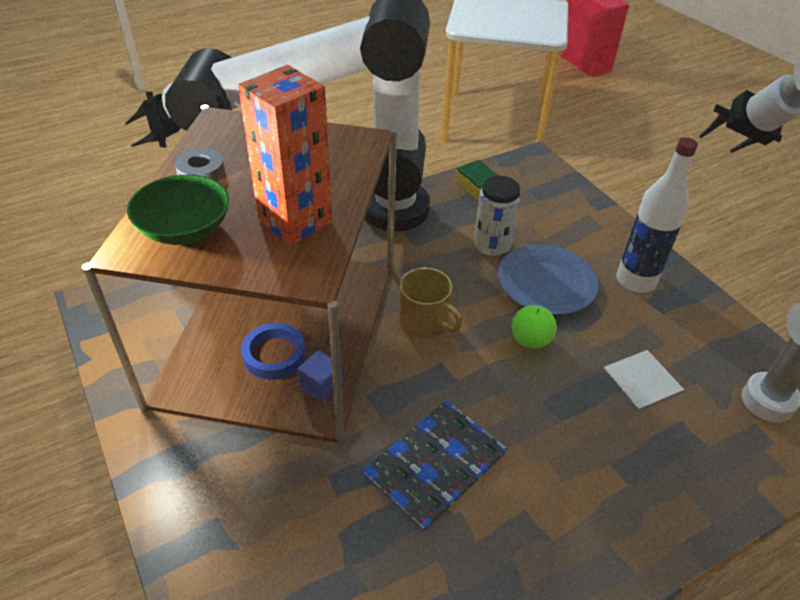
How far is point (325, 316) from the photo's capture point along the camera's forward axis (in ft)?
3.977

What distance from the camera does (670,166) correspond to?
1134 mm

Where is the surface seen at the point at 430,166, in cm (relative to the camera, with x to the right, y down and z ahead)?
(11.9, -52.2, 270.8)

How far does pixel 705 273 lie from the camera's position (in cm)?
232.1

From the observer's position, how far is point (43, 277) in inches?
87.34

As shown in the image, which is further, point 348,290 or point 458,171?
point 458,171

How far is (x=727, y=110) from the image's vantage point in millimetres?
1092

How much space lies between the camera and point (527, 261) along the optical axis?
1.332m

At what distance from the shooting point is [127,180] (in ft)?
8.494

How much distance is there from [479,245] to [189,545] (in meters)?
0.742

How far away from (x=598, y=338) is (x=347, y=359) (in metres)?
0.439

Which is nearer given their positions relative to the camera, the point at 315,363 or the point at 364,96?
the point at 315,363

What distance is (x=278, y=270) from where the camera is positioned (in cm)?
86.6

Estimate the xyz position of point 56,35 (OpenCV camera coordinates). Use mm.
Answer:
(-1683, -1296, 3391)

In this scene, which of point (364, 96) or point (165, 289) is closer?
point (165, 289)

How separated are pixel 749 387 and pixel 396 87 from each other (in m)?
0.763

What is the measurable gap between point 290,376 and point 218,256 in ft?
0.991
